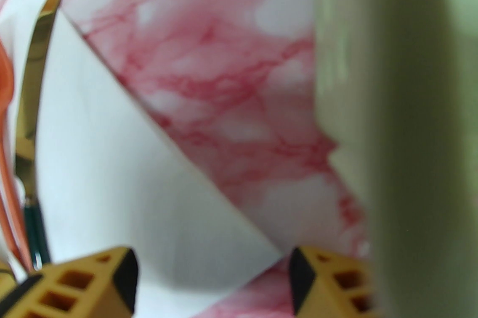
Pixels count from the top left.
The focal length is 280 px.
Input: Which way should the camera pan to push the knife handle located at (37, 238) out of the frame as quickly as possible: left or right?
Output: Right.
Input: Of left or right, which half of the picture contains the part of the napkin located at (115, 182)?
Output: Left.
